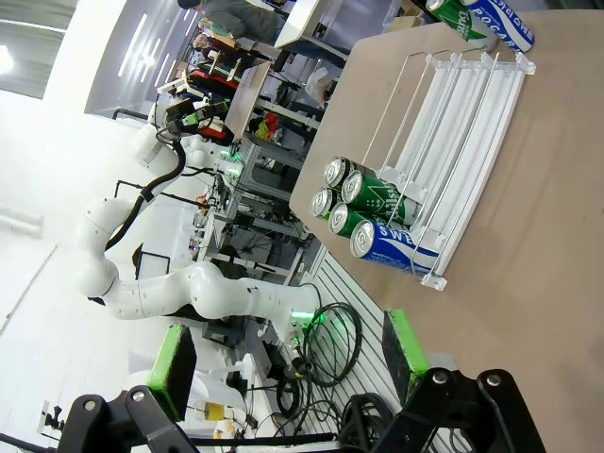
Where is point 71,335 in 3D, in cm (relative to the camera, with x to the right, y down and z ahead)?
(-199.7, 85.3, 239.6)

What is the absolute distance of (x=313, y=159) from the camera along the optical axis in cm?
103.0

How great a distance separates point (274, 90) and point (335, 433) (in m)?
4.855

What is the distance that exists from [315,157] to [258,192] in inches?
69.95

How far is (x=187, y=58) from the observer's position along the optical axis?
4590mm

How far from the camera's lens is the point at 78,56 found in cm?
329.8

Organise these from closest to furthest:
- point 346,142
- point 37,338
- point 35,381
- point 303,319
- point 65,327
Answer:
point 346,142 < point 303,319 < point 35,381 < point 37,338 < point 65,327

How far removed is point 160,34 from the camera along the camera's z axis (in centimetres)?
418.8

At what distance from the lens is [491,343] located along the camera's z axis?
380 millimetres

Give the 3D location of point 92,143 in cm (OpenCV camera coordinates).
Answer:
(-258.0, -113.5, 356.0)

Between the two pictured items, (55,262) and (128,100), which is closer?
(55,262)

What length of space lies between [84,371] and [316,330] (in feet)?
7.263

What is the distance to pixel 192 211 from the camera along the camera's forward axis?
10.604 feet

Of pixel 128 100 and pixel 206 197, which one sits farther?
pixel 128 100

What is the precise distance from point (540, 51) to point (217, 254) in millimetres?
2746

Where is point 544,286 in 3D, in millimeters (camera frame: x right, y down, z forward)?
(286, 59, 334)

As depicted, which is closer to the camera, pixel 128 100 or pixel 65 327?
pixel 65 327

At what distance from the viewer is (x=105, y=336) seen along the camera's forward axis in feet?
8.637

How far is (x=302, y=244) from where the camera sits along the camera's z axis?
3.030 meters

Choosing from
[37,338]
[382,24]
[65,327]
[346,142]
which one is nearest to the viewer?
[346,142]

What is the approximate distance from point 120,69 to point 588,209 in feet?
17.302

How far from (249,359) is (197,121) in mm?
890

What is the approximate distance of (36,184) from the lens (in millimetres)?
3259
